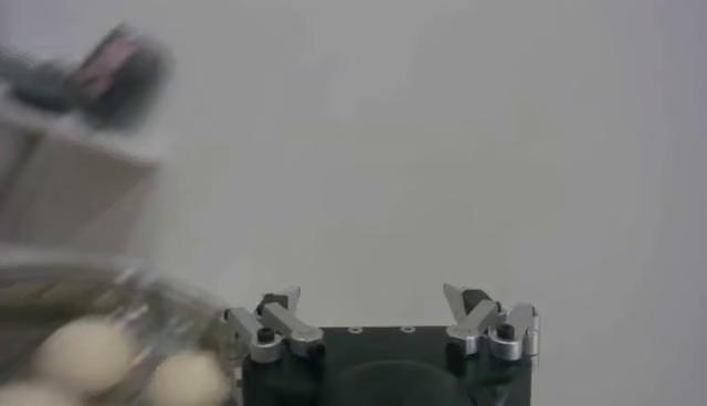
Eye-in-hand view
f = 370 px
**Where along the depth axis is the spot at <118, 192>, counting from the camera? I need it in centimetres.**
Around 101.9 centimetres.

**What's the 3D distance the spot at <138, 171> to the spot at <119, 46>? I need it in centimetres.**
Around 45.2 centimetres.

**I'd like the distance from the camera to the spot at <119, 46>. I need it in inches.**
Around 44.6 inches.

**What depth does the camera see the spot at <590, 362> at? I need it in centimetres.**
Around 46.4 centimetres.

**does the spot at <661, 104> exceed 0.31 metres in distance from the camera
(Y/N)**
Y.

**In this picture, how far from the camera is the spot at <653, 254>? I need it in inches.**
Around 18.2 inches.

